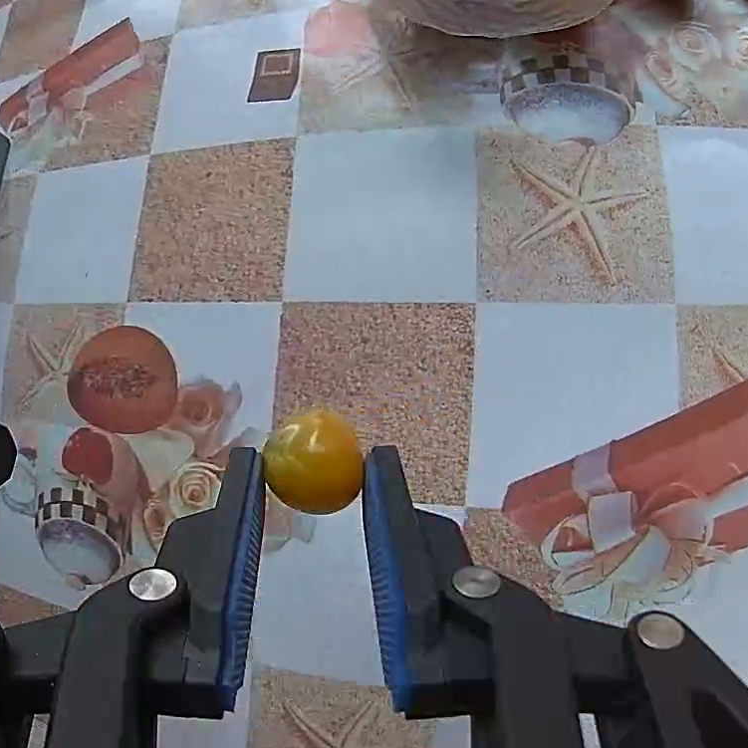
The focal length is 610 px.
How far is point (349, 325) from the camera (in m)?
0.200
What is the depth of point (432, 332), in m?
0.190
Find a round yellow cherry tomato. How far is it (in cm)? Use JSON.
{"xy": [316, 461], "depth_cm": 11.3}
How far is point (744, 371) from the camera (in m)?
0.154
